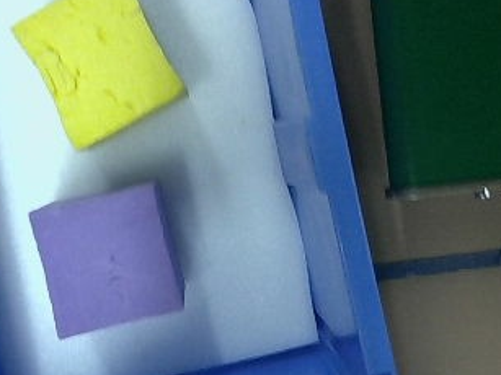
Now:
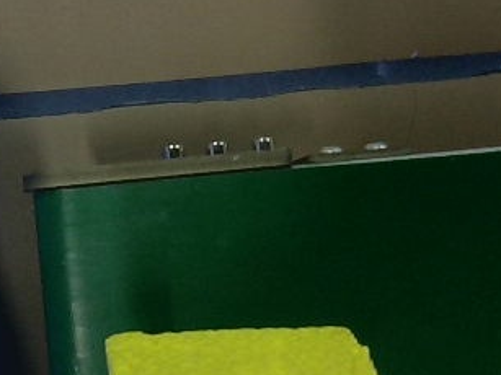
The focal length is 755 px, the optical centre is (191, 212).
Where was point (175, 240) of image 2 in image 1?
out of view
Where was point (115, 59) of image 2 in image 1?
out of view
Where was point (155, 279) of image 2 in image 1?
out of view
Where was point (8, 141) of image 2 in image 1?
out of view
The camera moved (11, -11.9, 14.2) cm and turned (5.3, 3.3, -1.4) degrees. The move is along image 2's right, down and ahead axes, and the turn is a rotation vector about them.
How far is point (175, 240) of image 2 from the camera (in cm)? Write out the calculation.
Match in image 1: out of view, so can't triangulate
Estimated depth ≈ 22.7 cm
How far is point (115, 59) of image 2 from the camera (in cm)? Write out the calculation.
Match in image 1: out of view, so can't triangulate
Estimated depth ≈ 29.2 cm
